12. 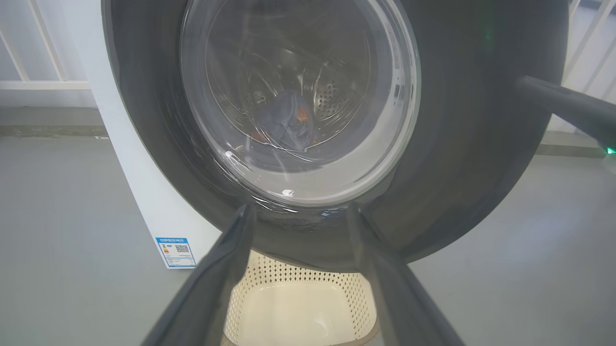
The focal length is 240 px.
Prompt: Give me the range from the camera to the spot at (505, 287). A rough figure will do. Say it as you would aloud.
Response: Six hundred seven millimetres.

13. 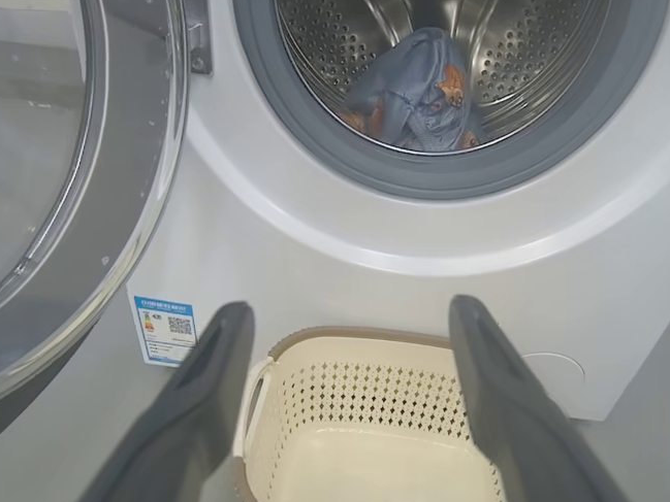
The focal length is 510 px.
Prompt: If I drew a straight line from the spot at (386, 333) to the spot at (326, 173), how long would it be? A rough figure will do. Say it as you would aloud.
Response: One hundred ninety-two millimetres.

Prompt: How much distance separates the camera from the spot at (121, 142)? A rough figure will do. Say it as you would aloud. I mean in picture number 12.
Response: Three hundred eighty millimetres.

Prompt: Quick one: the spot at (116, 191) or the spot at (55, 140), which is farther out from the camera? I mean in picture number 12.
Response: The spot at (55, 140).

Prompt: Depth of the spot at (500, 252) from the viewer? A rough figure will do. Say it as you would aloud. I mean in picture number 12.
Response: Seven hundred twelve millimetres.

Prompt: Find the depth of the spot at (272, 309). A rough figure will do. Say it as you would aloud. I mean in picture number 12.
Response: Five hundred twenty-seven millimetres.

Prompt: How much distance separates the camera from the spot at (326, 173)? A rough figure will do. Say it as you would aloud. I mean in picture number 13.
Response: Four hundred seventy-one millimetres.

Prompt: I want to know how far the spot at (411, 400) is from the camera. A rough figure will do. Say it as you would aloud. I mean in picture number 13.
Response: Five hundred eighty-seven millimetres.

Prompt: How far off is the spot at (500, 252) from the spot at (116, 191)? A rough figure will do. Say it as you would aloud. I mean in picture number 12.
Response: One thousand two hundred seventy millimetres.

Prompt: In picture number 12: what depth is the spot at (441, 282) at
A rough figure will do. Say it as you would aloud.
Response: Six hundred eight millimetres.

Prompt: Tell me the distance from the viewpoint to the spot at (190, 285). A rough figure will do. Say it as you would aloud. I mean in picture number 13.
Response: Five hundred fifty-two millimetres.

